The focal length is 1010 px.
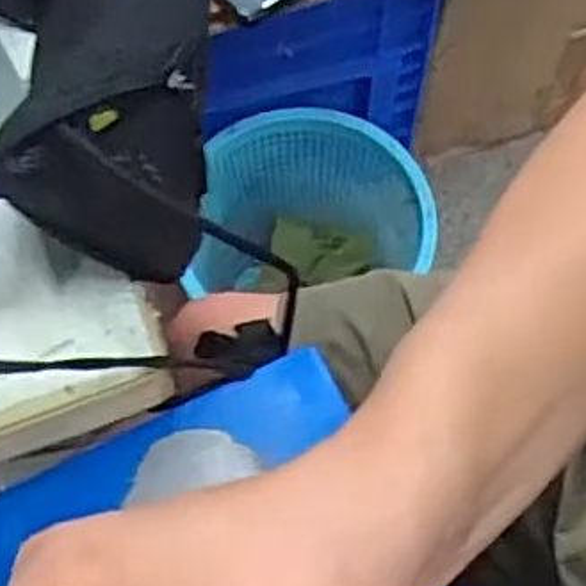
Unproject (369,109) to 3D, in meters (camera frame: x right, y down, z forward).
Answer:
(0.084, -0.202, 1.131)

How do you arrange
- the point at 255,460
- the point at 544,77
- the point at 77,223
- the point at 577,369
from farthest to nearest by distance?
the point at 544,77 > the point at 255,460 > the point at 77,223 > the point at 577,369

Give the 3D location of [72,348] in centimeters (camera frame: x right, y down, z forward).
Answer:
(-9.8, 2.5, 44.5)

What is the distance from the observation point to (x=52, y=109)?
1.308 ft

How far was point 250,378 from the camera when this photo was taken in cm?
50.3

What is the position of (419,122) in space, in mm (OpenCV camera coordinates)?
(151, -202, 1218)

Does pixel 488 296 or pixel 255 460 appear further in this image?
pixel 255 460

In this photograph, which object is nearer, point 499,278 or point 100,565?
point 100,565

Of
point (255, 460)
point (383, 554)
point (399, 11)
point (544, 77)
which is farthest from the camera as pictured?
point (544, 77)

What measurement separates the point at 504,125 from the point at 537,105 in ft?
0.15

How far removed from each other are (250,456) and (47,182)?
0.554ft

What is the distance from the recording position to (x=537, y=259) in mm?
292

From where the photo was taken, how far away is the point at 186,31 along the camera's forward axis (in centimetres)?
45.3

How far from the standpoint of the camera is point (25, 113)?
15.74 inches

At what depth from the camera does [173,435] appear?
1.609 ft

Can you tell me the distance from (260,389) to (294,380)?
0.02 meters

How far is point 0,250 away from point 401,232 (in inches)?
29.76

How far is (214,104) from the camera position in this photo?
1008mm

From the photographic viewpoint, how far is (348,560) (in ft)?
0.76

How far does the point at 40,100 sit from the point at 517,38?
0.86 m

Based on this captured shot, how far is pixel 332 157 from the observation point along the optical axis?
3.592 ft

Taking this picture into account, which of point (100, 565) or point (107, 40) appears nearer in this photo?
point (100, 565)

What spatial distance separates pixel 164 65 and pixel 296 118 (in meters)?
0.63
